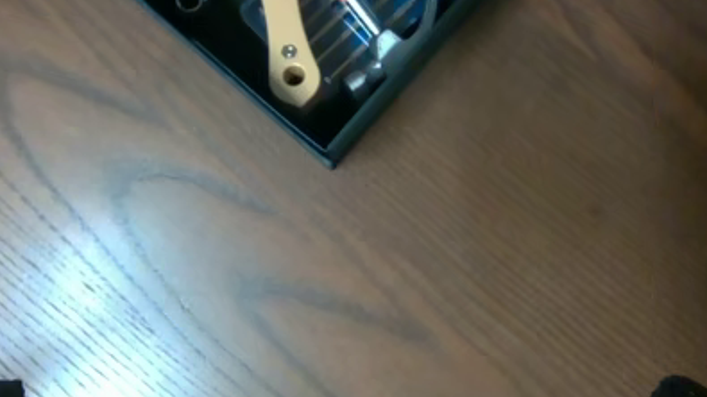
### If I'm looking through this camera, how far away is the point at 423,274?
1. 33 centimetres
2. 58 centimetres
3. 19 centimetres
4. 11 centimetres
1

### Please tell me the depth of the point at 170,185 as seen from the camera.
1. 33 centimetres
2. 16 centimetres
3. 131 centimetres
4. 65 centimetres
1

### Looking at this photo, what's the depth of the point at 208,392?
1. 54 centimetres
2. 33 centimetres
2

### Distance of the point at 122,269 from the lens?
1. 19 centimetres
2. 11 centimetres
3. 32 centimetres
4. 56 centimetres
3

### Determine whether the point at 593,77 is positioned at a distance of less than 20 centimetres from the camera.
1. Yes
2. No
2

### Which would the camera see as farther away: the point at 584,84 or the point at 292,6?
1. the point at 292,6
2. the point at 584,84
2

